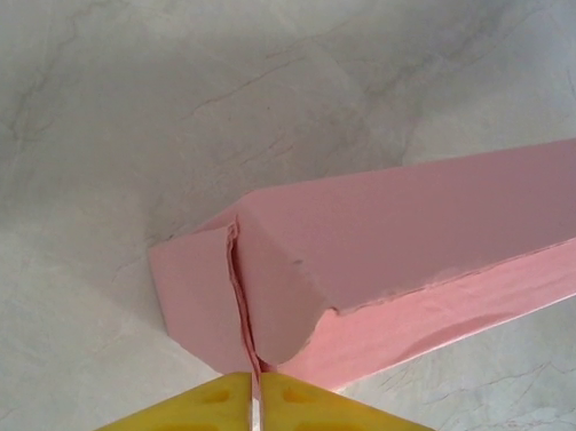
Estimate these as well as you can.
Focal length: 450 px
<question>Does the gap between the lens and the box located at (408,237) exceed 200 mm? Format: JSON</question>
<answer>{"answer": false}</answer>
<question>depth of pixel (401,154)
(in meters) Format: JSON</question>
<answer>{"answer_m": 0.254}</answer>
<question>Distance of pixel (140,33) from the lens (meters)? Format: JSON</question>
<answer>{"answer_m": 0.193}</answer>
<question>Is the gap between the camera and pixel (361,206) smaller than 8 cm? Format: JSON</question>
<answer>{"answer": false}</answer>
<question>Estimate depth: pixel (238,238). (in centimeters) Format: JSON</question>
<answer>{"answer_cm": 10.3}</answer>
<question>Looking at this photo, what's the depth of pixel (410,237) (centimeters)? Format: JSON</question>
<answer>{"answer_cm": 10.4}</answer>
